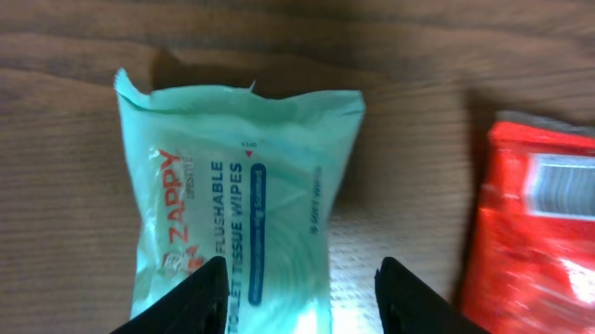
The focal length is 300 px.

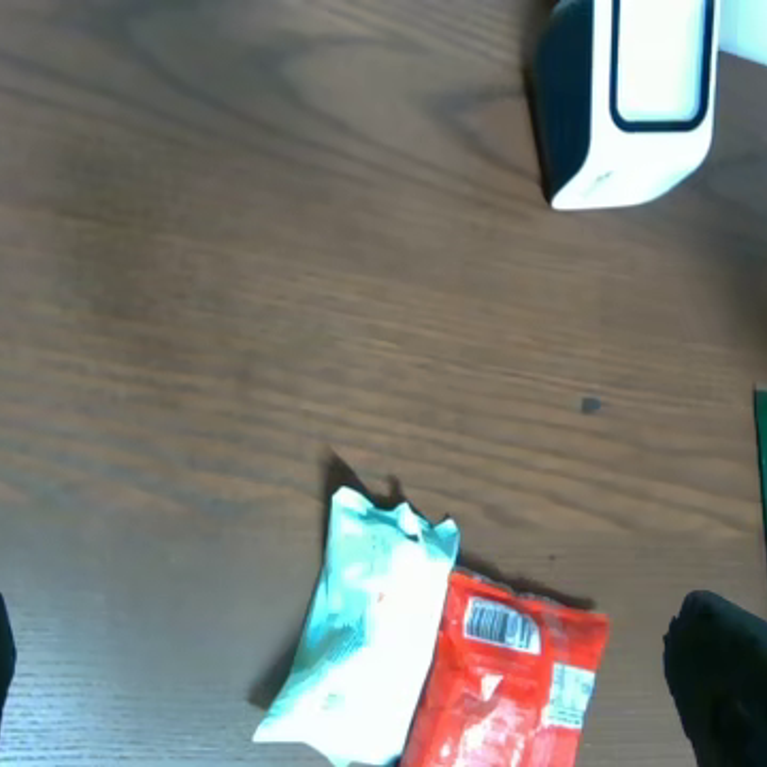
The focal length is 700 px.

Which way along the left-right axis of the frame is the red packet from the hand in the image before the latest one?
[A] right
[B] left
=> A
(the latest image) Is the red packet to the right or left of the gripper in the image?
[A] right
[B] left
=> A
